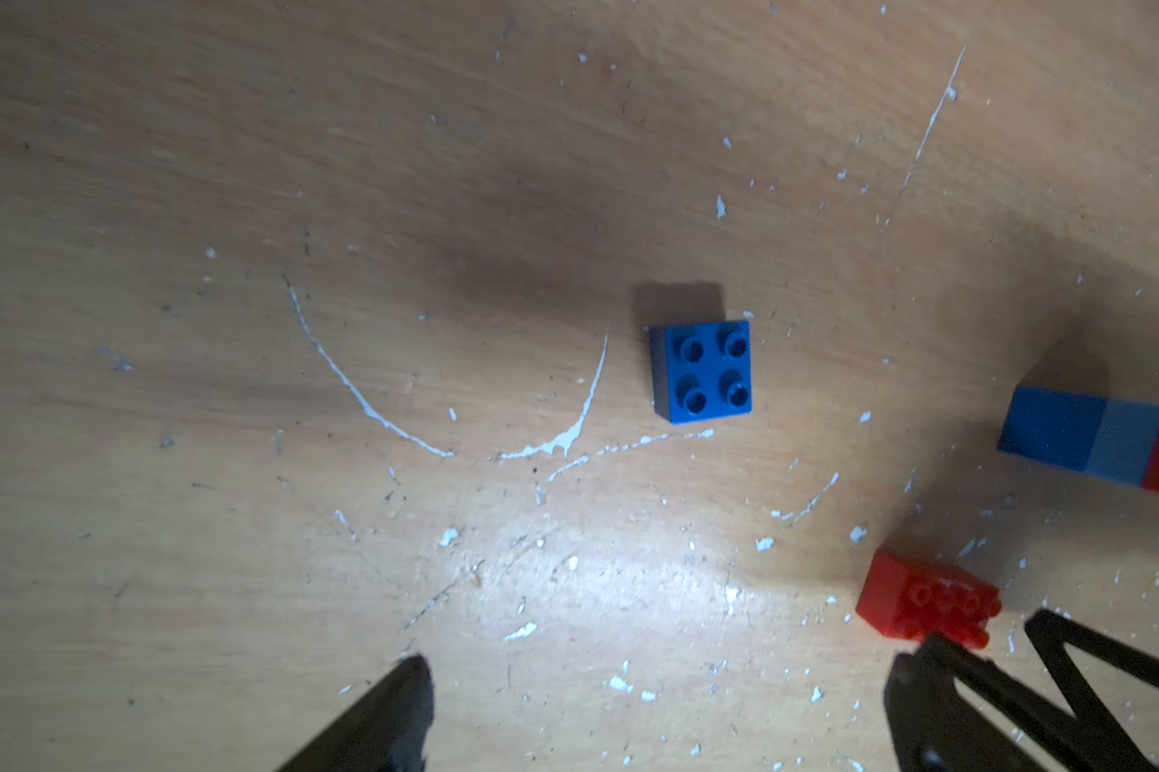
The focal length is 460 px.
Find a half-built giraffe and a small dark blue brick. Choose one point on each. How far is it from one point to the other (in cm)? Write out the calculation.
Half-built giraffe: pixel (1142, 457), depth: about 18.1 cm
Small dark blue brick: pixel (703, 375), depth: about 16.0 cm
Difference across the image: about 17.8 cm
Depth difference = 18.1 - 16.0 = 2.1 cm
Straight-line distance = sqrt(difference across the image^2 + depth difference^2) = sqrt(17.8^2 + 2.1^2) = 17.9 cm
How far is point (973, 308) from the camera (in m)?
0.218
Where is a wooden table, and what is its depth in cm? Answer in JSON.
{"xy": [261, 179], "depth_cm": 13.1}
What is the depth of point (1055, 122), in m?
0.212
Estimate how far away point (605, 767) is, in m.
0.204
